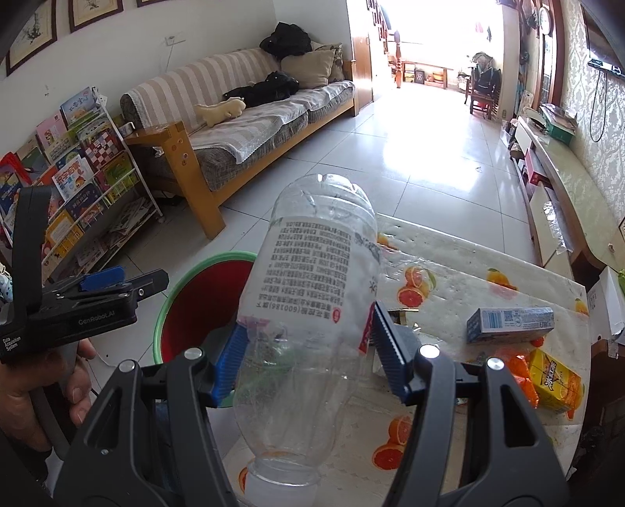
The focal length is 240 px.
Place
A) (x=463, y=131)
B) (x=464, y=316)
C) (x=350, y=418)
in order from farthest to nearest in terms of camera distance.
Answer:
(x=463, y=131)
(x=464, y=316)
(x=350, y=418)

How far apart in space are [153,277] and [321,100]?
1.715 meters

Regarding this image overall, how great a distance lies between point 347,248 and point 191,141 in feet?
4.452

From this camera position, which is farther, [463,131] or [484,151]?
[463,131]

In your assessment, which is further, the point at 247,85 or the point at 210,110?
the point at 247,85

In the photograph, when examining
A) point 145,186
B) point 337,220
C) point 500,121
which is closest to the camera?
point 337,220

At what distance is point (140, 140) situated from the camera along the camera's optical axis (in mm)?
835

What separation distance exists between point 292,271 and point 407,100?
3345 millimetres

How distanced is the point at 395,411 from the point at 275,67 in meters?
2.319

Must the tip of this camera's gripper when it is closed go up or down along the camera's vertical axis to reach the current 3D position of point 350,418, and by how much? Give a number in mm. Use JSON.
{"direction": "down", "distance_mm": 171}

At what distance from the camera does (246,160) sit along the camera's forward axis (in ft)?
3.581

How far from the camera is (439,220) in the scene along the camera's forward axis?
1.034m

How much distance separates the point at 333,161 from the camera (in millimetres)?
1504

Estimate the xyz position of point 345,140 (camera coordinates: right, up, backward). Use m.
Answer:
(0.268, 0.801, -1.714)

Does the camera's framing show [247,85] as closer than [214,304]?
No

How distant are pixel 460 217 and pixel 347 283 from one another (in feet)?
3.939

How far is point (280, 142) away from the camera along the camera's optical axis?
4.169 feet

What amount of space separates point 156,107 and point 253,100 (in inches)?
26.44

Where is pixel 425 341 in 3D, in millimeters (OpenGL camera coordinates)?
(155, -132, -280)

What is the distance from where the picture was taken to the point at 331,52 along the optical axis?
5.146 feet

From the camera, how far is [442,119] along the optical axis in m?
1.998

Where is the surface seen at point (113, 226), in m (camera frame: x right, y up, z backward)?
(-1.258, 0.115, -1.151)

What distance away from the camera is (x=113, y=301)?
11.1 centimetres

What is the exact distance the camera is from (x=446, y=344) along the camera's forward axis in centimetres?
27.1

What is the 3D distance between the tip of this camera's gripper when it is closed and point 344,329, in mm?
44

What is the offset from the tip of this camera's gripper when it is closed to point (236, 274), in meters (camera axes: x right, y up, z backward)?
(-0.129, -0.015, -0.268)

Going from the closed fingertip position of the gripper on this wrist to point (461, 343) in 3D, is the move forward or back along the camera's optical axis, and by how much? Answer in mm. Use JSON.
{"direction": "forward", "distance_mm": 136}
